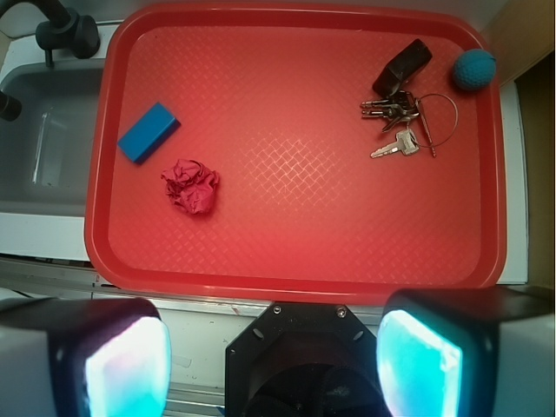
(1) depth of the black box
I need it in cm.
Solution: 25.7 cm.
(2) What is the true 3D distance from the spot at (347, 218) to the spot at (268, 215) in cm?
Solution: 7.9 cm.
(3) Give the pixel coordinates of the keys.
Solution: (406, 143)
(4) Measure how far the spot at (105, 103) and the ball @ (474, 70) are from each other. I need it in cm.
Solution: 37.6 cm.
(5) What is the direct line distance between the spot at (277, 300) and the spot at (391, 187) in cm?
Solution: 15.9 cm.
(6) Give an estimate of the distance between the tray @ (295, 283) and the spot at (394, 192). I need it in cm.
Solution: 13.5 cm.
